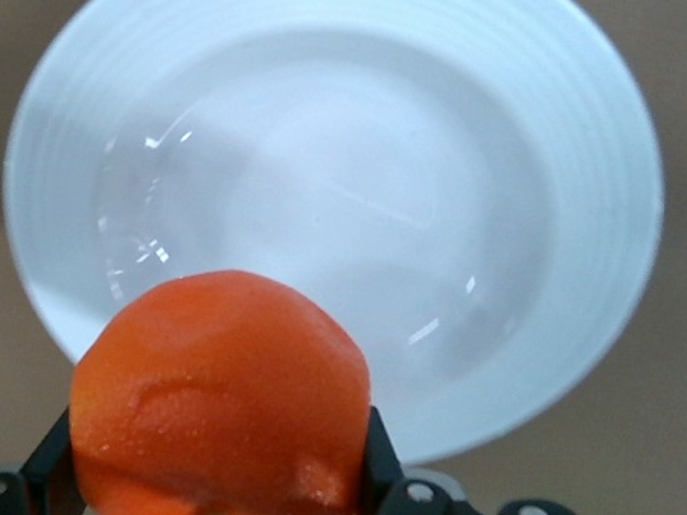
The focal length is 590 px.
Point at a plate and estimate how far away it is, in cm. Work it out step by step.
Position in the image: (352, 107)
Edge pixels: (32, 75), (653, 264)
Size in pixels = √((653 - 32)² + (264 - 75)²) = 649 px
Actual size ≈ 20.9 cm
Depth = focal length × actual size / size in pixels = 590 × 20.9 / 649 = 19.0 cm
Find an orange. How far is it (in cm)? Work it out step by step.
Position in the image: (220, 396)
Edge pixels: (70, 428), (366, 428)
Size in pixels = 366 - 70 = 296 px
Actual size ≈ 6.5 cm
Depth = focal length × actual size / size in pixels = 590 × 6.5 / 296 = 13.0 cm
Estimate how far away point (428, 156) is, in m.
0.201
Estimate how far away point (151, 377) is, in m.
0.122
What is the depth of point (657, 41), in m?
0.185
